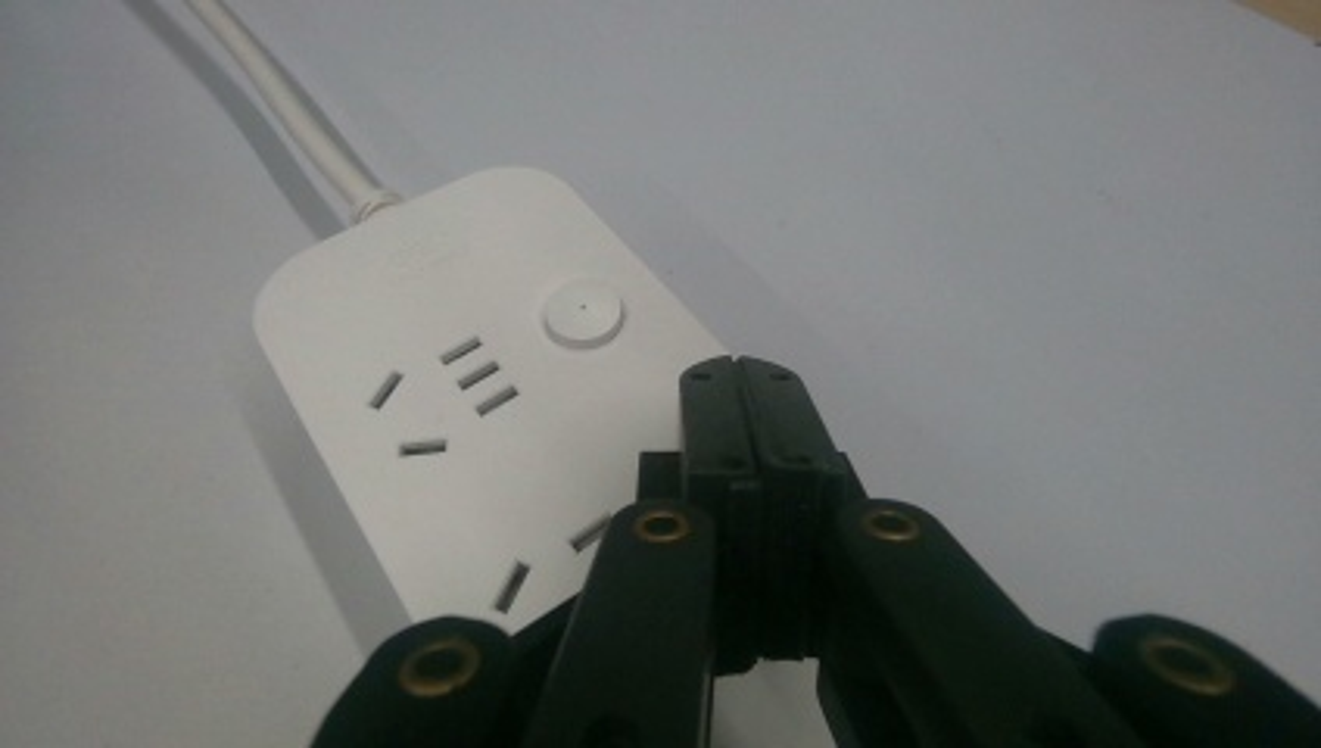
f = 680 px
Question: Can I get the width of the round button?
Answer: 1.5 cm.

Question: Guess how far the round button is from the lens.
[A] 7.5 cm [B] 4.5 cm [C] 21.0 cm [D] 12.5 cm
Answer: [D] 12.5 cm

